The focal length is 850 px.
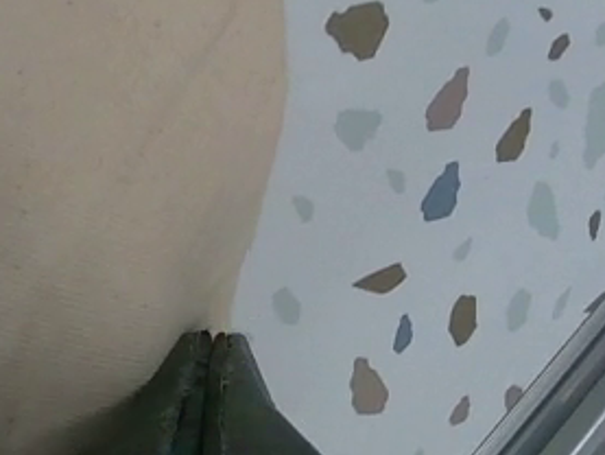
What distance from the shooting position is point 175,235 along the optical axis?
18.8 centimetres

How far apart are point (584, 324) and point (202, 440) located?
0.233 meters

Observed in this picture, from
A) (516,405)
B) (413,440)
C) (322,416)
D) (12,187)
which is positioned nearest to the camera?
(12,187)

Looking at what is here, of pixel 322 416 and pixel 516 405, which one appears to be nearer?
pixel 322 416

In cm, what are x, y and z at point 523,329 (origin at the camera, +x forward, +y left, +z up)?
(28.3, -7.2, -3.3)

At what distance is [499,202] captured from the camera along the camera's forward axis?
0.862ft

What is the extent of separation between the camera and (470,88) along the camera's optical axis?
245mm

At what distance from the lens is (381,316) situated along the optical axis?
0.244 metres

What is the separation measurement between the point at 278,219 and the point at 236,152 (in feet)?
0.082

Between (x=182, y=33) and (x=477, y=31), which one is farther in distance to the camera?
(x=477, y=31)

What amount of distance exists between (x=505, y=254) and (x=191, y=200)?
12.0 cm

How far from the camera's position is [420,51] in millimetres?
232

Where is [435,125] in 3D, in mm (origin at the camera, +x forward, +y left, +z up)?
(240, -37, 29)

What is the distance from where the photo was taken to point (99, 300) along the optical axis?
177 mm

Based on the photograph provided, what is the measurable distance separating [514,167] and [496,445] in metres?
0.094

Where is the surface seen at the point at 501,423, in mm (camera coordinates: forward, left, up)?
(287, -65, -65)

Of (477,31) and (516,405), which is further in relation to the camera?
(516,405)

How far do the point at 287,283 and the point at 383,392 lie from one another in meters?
0.052

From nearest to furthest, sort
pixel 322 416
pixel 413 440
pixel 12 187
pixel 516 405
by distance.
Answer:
pixel 12 187
pixel 322 416
pixel 413 440
pixel 516 405

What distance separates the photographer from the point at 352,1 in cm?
21.5

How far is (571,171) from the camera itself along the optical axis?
11.01 inches

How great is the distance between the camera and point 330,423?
24.2cm
